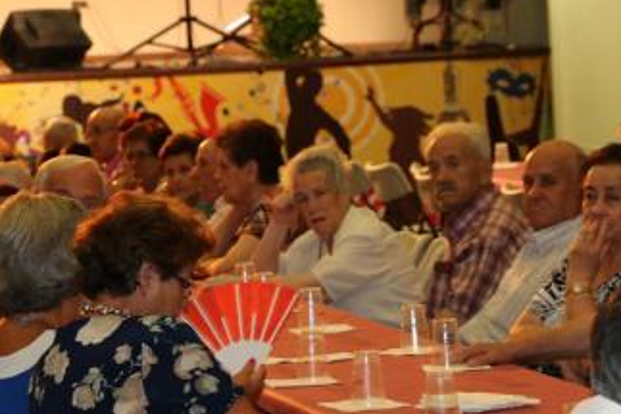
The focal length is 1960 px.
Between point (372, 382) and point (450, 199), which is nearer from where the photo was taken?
point (372, 382)

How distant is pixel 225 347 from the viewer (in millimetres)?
4818

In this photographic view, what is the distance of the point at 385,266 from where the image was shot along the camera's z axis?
6.89 meters

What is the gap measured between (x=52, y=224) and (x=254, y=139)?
136 inches

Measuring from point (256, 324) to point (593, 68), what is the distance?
1052 cm

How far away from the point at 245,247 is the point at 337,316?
155cm

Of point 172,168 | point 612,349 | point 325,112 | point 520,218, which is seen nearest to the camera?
point 612,349

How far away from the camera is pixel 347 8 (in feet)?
56.0

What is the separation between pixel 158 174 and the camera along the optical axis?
10.0 m

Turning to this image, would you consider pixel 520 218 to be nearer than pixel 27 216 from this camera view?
No

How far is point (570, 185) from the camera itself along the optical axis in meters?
6.04

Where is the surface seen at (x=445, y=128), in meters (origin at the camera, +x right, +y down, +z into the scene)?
(0.48, -0.28, 6.95)

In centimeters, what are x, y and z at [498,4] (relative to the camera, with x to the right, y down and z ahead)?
(142, -153, 1475)

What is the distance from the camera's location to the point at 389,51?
1521 centimetres

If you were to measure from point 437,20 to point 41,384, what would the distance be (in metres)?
11.5

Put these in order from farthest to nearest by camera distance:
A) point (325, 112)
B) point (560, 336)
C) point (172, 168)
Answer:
point (325, 112), point (172, 168), point (560, 336)

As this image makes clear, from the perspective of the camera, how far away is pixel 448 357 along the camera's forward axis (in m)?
4.37

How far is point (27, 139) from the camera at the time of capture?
1376 cm

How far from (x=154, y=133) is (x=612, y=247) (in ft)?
16.3

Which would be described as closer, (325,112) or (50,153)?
(50,153)

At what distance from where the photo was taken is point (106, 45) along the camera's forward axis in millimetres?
17965

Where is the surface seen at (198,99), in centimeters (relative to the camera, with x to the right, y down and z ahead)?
(-79, -77, 1393)

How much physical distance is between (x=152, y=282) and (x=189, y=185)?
16.0 feet
